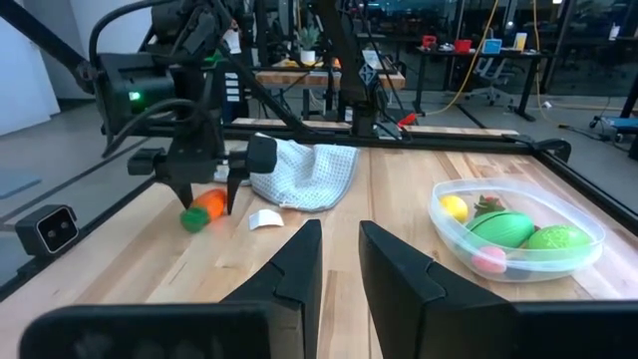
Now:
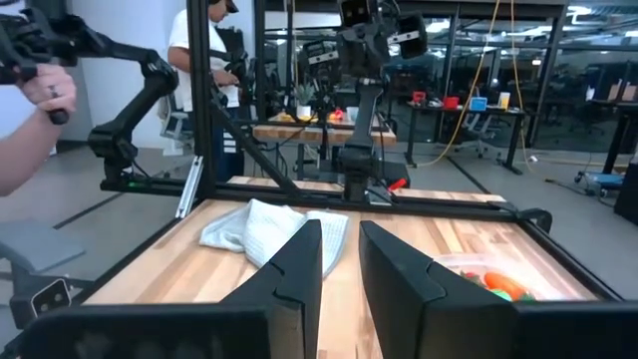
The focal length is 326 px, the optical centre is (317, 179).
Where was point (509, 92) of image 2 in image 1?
[526, 32]
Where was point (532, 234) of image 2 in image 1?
[549, 164]
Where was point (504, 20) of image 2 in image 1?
out of view
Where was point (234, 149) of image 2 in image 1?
[238, 97]
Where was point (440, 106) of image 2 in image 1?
[451, 50]
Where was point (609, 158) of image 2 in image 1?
[628, 102]
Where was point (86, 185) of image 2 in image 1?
[92, 141]
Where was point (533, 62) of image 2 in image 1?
[554, 1]
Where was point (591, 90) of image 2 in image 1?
[616, 27]
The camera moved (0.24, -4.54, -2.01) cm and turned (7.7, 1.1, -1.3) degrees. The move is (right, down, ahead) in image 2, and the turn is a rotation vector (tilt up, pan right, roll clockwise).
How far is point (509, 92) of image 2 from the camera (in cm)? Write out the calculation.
Same point in image 1: (526, 32)
Lens distortion: small
With the camera's turn undone = (526, 32) rotated by (-7.7, -1.1, 1.3) degrees = (510, 88)
Parallax in y = 88 - 92 = -4 px, too small to triangulate
Estimated depth ≈ 405.1 cm
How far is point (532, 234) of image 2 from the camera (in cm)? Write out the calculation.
Same point in image 1: (549, 164)
Lens distortion: small
With the camera's turn undone = (549, 164) rotated by (-7.7, -1.1, 1.3) degrees = (540, 213)
Parallax in y = 213 - 234 = -21 px
Pixels from centre = 213 - 179 = 34 px
Depth = (focal length * move down - pixels from centre * move ahead) / parallax = (326 * (-4.54) - 34 * (-2.01)) / (-21) = (-1480.04 - (-68.34)) / (-21) = -1411.7 / (-21) = 67.2 cm
